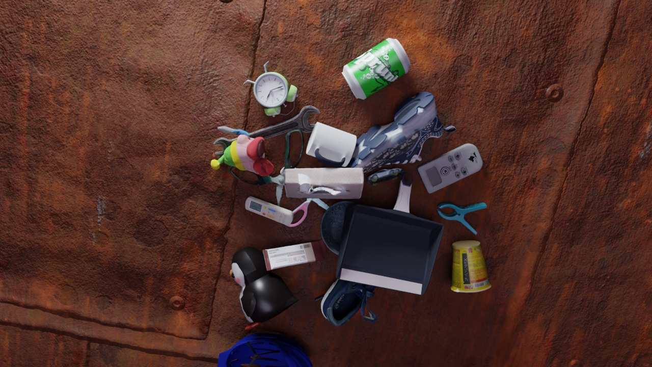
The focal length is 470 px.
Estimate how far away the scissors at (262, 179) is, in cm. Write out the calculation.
Edges: (296, 129), (260, 185)
Real size parallel to the image plane ≈ 16.0 cm
Size in pixels = sqrt((296 - 260)^2 + (185 - 129)^2) = 67 px
Depth = focal length * real size / size in pixels = 470 * 16.0 / 67 = 112.2 cm
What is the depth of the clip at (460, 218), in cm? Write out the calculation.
Edges: (436, 208), (485, 208)
Real size parallel to the image plane ≈ 12.3 cm
Size in pixels = 485 - 436 = 49 px
Depth = focal length * real size / size in pixels = 470 * 12.3 / 49 = 118.0 cm
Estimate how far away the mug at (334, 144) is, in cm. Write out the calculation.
Edges: (309, 138), (353, 154)
Real size parallel to the image plane ≈ 10.8 cm
Size in pixels = sqrt((353 - 309)^2 + (154 - 138)^2) = 47 px
Depth = focal length * real size / size in pixels = 470 * 10.8 / 47 = 108.0 cm
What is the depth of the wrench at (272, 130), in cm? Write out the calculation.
Edges: (223, 147), (319, 111)
Real size parallel to the image plane ≈ 24.6 cm
Size in pixels = sqrt((319 - 223)^2 + (147 - 111)^2) = 103 px
Depth = focal length * real size / size in pixels = 470 * 24.6 / 103 = 112.3 cm
